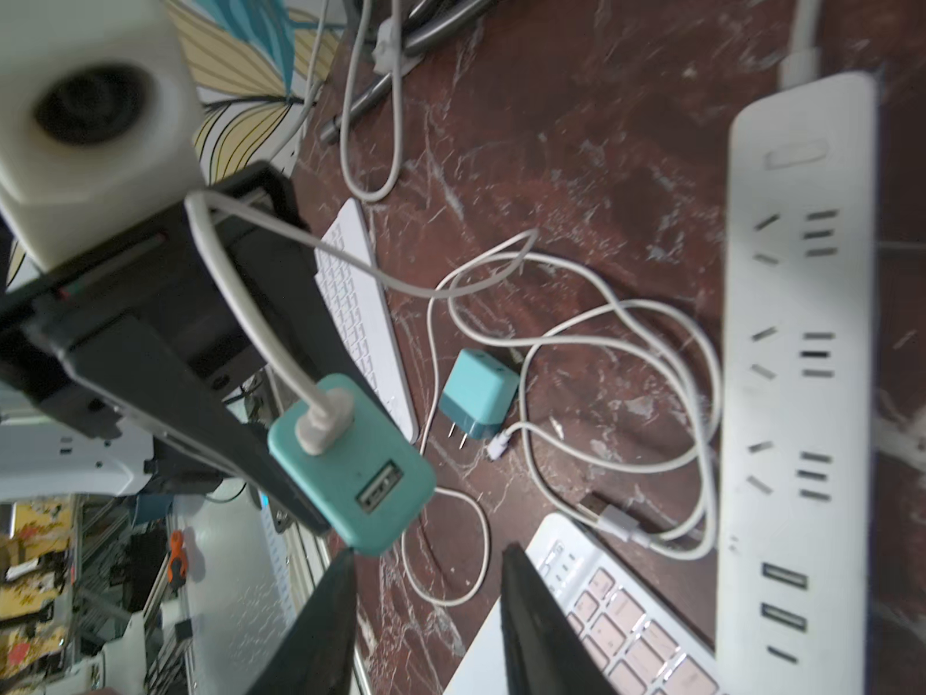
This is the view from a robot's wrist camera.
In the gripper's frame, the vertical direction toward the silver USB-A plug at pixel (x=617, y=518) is down.
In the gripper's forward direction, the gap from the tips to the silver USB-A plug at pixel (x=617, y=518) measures 8.4 centimeters.
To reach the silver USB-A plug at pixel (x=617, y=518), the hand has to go right.
